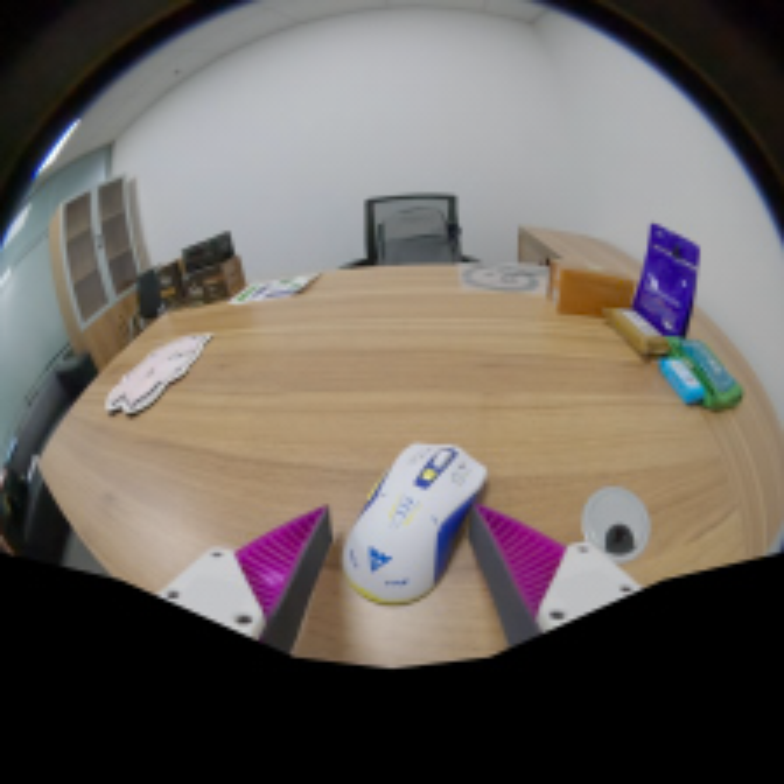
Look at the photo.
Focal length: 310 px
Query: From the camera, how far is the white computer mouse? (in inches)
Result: It's 6.0 inches away.
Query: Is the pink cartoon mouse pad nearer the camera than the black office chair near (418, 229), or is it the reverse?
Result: The pink cartoon mouse pad, I think.
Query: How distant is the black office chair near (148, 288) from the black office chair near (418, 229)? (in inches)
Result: roughly 81.6 inches
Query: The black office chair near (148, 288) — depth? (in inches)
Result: That's 66.3 inches.
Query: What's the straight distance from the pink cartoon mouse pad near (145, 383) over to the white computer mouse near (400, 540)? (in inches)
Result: About 18.5 inches, straight-line.
